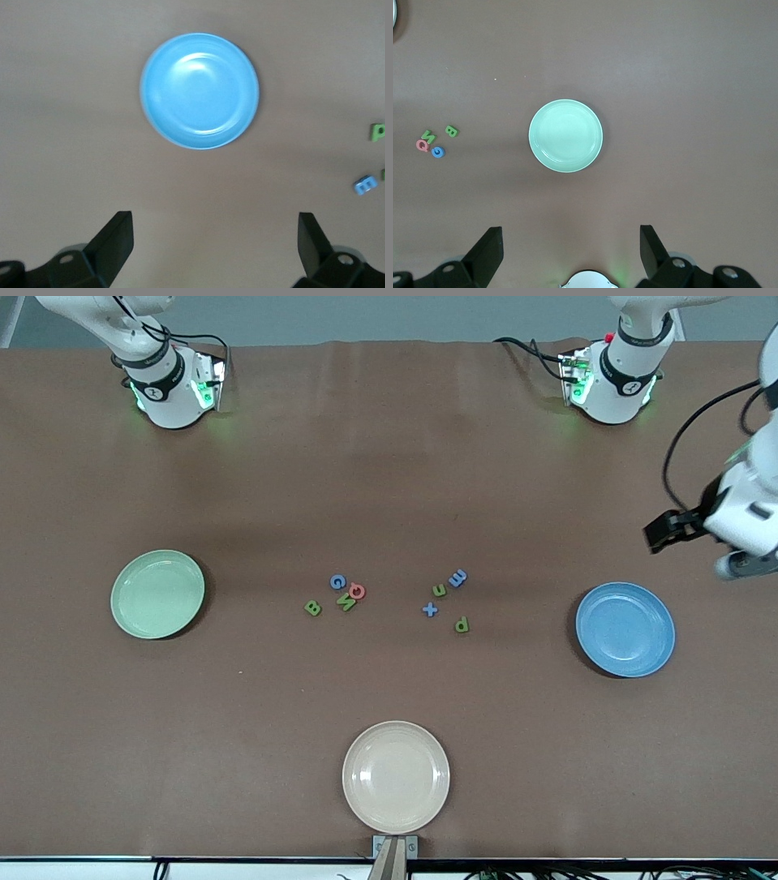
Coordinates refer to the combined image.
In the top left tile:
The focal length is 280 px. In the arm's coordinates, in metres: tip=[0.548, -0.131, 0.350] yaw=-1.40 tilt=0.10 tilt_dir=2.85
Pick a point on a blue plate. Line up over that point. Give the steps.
Blue plate: at (200, 89)
Going straight down, the gripper lands at: (235, 123)
Offset right in the picture: about -0.059 m
Offset up in the picture: about 0.061 m
Picture right, in the arm's axes = (cos(yaw), sin(yaw)) = (cos(-1.40), sin(-1.40)) = (0.170, -0.985)
Picture up, in the arm's axes = (-sin(yaw), cos(yaw)) = (0.985, 0.170)
Move = offset right * picture right + offset up * picture up = -0.059 * (0.170, -0.985) + 0.061 * (0.985, 0.170) = (0.050, 0.068) m
Target = tip + move = (0.548, -0.131) + (0.050, 0.068) = (0.598, -0.063) m
Length of the move = sqrt(0.050^2 + 0.068^2) = 0.084 m
Lined up already (within 0.02 m)? 0.084 >= 0.02, so no
